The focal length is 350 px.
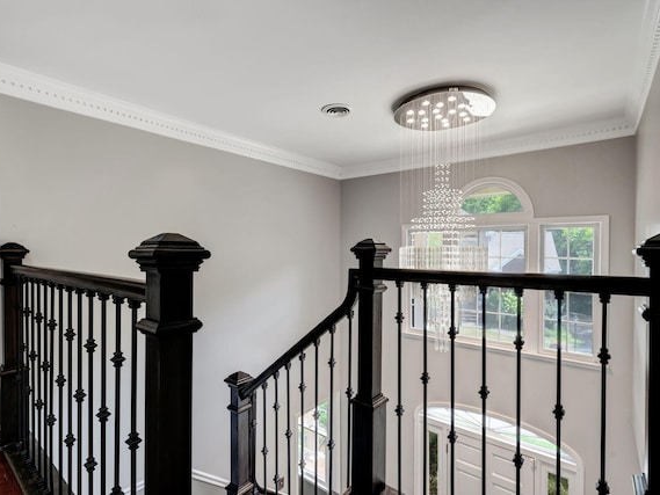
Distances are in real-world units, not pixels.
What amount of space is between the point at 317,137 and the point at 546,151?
7.78ft

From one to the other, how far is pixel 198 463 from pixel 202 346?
1170 millimetres

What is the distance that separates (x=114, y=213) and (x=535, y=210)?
3.97m

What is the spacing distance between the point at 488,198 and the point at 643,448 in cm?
255

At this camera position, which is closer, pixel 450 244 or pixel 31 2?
pixel 31 2

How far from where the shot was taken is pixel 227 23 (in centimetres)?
188

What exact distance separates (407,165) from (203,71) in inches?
106

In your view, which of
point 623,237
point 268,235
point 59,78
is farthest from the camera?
point 268,235

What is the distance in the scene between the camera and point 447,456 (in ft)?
14.4

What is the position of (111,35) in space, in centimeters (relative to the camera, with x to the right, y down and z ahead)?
(-122, -118, 199)

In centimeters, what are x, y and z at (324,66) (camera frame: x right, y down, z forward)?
(-4, -117, 229)

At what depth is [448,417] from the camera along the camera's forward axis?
4.41 meters

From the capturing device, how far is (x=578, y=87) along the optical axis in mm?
2566

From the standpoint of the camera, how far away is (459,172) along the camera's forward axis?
13.5ft

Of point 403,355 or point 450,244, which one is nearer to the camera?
point 450,244

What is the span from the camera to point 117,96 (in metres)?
2.78

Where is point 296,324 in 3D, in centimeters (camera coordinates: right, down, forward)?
(-44, 100, 464)

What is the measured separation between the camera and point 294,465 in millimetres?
5048

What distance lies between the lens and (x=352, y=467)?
5.23ft

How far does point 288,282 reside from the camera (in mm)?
4516

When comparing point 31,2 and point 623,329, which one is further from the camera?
point 623,329

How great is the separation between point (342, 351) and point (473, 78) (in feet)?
13.2

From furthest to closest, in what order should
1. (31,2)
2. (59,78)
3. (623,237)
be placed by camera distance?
(623,237) → (59,78) → (31,2)
